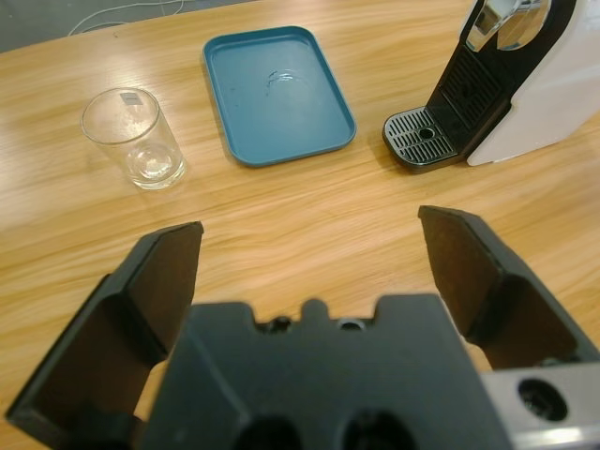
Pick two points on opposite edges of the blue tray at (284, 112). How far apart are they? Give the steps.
Actual size ≈ 17.1 cm
Opposite edges: (218, 108), (333, 78)
Size in the image = √((333 − 218)² + (108 − 78)²) = 119 px
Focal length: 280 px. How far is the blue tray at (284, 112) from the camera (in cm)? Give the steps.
Depth = focal length × actual size / size in the image = 280 × 17.1 / 119 = 40.2 cm
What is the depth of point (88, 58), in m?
0.39
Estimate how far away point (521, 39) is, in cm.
22.4
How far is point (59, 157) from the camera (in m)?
0.33
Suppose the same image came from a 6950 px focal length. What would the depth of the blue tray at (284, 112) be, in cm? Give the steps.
Depth = focal length × actual size / size in the image = 6950 × 17.1 / 119 = 998.7 cm
